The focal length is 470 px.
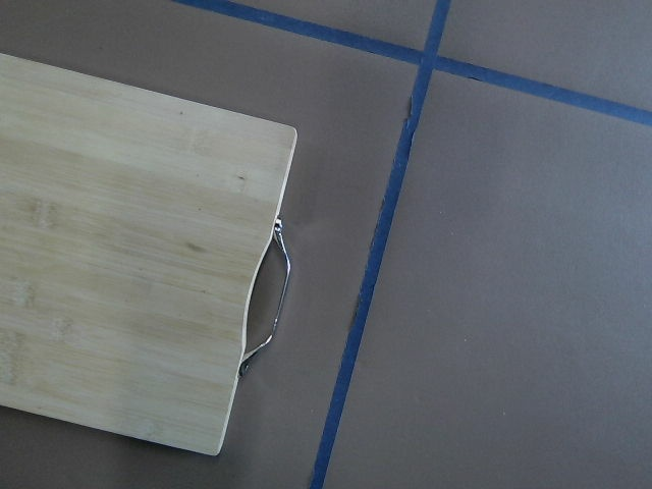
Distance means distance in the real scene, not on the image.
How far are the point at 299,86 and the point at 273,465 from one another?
0.282 m

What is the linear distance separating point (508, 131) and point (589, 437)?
0.783ft

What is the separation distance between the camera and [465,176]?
0.350 metres

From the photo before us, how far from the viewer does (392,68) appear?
0.347 meters

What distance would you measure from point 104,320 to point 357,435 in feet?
0.664

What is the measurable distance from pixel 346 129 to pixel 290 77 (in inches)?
2.20

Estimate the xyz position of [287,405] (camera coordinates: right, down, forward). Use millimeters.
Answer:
(-29, 121, 350)

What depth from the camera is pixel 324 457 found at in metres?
0.352

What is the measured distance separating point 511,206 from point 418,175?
0.074 meters

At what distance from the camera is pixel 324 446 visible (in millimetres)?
352

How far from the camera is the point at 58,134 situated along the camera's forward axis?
333 mm

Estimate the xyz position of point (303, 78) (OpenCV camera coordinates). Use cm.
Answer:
(-1.8, -12.1, 34.6)

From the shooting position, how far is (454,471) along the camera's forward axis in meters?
0.354

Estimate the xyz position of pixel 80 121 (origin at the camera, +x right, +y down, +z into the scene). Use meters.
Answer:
(-0.174, -0.086, 0.333)

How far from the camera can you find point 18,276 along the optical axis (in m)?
0.335

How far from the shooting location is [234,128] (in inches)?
13.19

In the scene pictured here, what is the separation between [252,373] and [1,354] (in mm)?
179

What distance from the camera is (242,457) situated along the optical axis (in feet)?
1.149
